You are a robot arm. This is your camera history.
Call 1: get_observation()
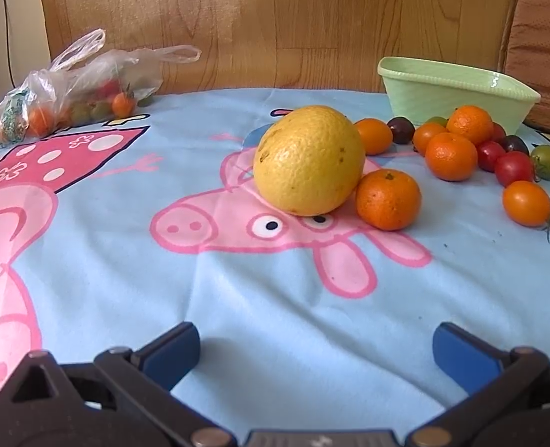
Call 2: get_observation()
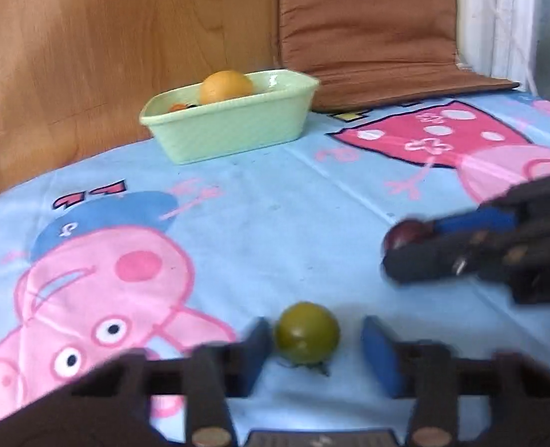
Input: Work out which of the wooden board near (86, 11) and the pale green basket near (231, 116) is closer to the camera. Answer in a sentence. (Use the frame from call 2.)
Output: For the wooden board near (86, 11) versus the pale green basket near (231, 116), closer to the camera is the pale green basket.
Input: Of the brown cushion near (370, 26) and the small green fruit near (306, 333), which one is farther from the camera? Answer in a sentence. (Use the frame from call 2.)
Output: Of the small green fruit near (306, 333) and the brown cushion near (370, 26), the one farther from the camera is the brown cushion.
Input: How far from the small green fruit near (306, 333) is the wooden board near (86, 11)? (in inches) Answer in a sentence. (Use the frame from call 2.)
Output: The distance from the wooden board near (86, 11) to the small green fruit near (306, 333) is 17.6 in.
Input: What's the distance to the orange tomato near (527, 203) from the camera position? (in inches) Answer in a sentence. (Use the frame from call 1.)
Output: Along the camera's viewing axis, the orange tomato near (527, 203) is 7.4 in out.
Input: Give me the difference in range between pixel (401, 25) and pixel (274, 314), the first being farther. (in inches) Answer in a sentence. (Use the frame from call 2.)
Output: The additional distance from the camera to pixel (401, 25), beyond pixel (274, 314), is 14.0 in.
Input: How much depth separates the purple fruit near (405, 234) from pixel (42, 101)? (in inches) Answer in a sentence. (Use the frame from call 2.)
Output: Along the optical axis, pixel (42, 101) is offset behind the purple fruit near (405, 234) by 9.4 in.
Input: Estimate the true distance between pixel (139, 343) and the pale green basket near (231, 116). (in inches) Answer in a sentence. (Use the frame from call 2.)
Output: The distance from pixel (139, 343) to the pale green basket near (231, 116) is 8.3 in.
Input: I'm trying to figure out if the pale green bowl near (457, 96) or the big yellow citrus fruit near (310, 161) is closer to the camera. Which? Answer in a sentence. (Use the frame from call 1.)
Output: Comparing the pale green bowl near (457, 96) and the big yellow citrus fruit near (310, 161), the smaller distance from the camera belongs to the big yellow citrus fruit.
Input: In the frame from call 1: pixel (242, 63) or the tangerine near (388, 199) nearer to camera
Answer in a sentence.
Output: For pixel (242, 63) versus the tangerine near (388, 199), closer to the camera is the tangerine near (388, 199).
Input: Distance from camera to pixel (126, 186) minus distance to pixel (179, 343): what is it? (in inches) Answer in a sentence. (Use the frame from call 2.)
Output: Pixel (126, 186) is farther from the camera than pixel (179, 343) by 6.0 in.
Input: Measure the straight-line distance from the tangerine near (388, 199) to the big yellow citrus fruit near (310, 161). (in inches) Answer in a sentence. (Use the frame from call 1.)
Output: The actual distance between the tangerine near (388, 199) and the big yellow citrus fruit near (310, 161) is close to 1.8 in.
